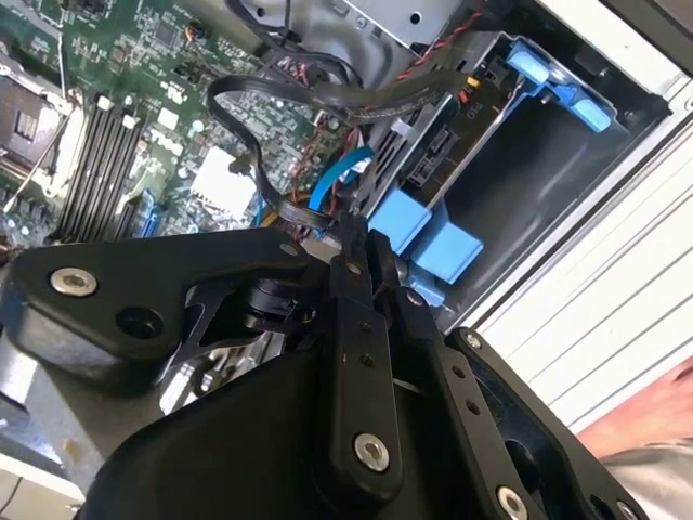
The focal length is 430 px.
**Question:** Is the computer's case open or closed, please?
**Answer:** Open

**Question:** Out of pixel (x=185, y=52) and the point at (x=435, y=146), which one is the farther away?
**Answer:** Pixel (x=185, y=52).

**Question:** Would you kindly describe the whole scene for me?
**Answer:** A black mechanical gripper with silver screws reaches in from the bottom of the view towards an opened computer. Inside the computer are a green circuit board, black and red cables, and bright blue plastic pieces beside a dark, empty-looking bay. To the right there is a white slatted surface, with a bit of a person's skin showing at the edge.

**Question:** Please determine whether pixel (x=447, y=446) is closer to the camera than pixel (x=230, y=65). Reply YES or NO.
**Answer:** YES.

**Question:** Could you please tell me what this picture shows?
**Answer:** It shows a black robotic gripper held over the inside of an opened computer, with a green circuit board, cables and blue plastic parts in view.

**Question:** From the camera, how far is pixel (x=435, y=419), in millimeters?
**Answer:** 84 millimetres.

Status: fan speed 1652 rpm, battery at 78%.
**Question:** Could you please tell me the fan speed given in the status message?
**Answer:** 1652 rpm

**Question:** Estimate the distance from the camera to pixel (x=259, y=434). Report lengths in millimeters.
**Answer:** 68 millimetres.

